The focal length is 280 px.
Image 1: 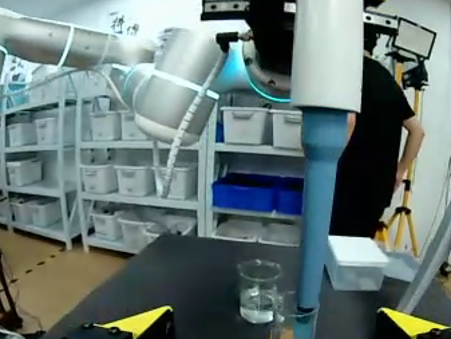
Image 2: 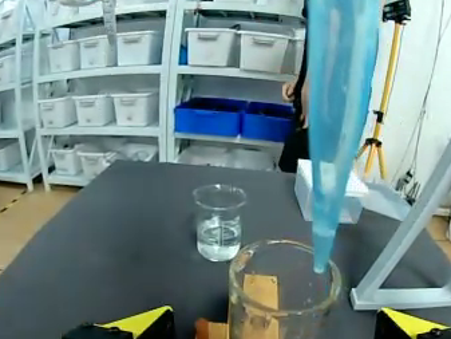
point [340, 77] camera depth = 0.07 m
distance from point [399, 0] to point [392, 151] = 1.34 m
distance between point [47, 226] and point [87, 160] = 1.73 m
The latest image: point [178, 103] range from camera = 1.95 m
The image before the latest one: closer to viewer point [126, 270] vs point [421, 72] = point [126, 270]
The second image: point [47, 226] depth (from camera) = 0.40 m
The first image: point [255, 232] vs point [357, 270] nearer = point [357, 270]
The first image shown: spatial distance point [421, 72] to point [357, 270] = 1.70 m
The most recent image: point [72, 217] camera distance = 0.43 m
